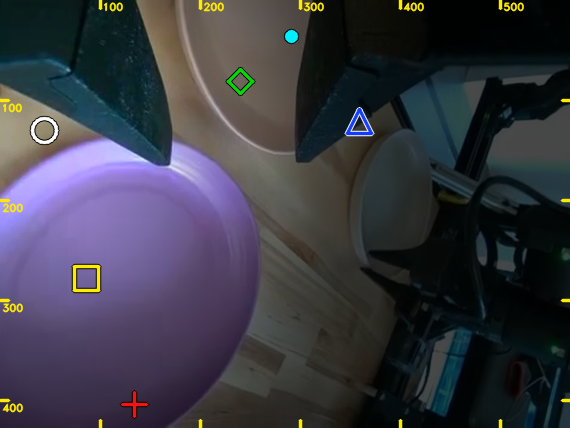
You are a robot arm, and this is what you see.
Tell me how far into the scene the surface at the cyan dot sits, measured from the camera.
328 mm
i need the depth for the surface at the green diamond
294 mm
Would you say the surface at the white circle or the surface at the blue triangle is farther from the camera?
the surface at the white circle
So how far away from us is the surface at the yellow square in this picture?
229 mm
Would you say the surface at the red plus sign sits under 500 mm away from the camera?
yes
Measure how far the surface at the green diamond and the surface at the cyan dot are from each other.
73 mm
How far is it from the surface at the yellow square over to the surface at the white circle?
89 mm
